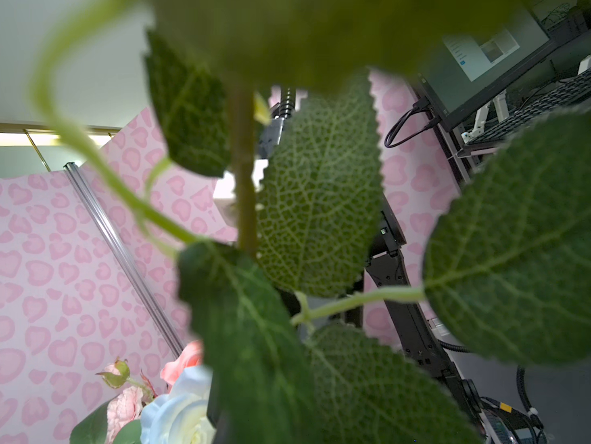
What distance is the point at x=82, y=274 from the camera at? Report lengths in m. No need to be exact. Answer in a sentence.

That's 0.75 meters.

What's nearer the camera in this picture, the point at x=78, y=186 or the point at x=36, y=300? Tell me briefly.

Looks like the point at x=36, y=300.

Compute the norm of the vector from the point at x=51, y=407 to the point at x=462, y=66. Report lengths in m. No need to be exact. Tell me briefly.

Around 1.12 meters, point to point.

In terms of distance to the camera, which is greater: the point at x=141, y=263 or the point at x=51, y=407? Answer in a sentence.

The point at x=141, y=263 is deeper.

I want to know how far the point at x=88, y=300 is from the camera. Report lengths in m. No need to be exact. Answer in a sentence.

The point at x=88, y=300 sits about 0.74 meters away.

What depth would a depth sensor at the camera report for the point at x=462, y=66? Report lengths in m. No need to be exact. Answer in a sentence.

That's 0.56 meters.

